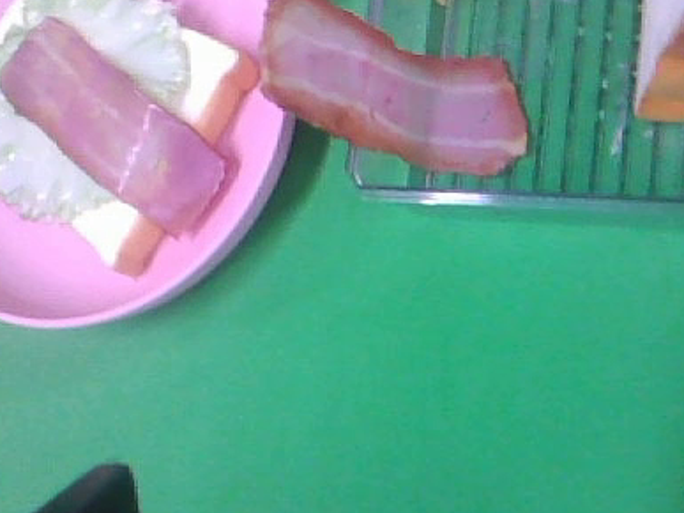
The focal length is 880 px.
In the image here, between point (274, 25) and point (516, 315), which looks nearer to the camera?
point (274, 25)

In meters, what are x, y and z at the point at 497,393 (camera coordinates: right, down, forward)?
(0.060, 0.053, 0.337)

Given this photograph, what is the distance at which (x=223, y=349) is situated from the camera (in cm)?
38.6

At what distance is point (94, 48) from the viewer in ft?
1.34

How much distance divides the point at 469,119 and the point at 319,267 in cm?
8.9

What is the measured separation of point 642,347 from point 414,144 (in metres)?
0.12

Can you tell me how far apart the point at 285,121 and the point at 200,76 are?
0.163 ft

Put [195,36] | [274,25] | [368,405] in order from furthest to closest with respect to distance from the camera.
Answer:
[195,36]
[368,405]
[274,25]

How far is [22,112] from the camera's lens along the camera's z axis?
1.358 feet

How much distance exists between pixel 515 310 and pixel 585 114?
8.2 cm

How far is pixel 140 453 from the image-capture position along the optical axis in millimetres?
391

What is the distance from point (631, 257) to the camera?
1.078 feet

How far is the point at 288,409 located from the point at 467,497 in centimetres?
8.4

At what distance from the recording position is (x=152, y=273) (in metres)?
0.40

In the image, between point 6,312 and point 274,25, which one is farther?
point 6,312

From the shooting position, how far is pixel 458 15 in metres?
0.38

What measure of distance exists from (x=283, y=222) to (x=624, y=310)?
150 millimetres

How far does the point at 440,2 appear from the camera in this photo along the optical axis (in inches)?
14.92

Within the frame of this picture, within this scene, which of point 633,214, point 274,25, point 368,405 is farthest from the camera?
point 368,405

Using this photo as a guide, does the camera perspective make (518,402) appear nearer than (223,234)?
Yes

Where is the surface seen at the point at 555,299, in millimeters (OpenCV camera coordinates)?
(83, 17, 336)

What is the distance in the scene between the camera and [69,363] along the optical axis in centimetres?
41.5

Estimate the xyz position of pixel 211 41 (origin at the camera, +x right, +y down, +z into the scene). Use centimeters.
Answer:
(-5.7, -9.3, 39.4)
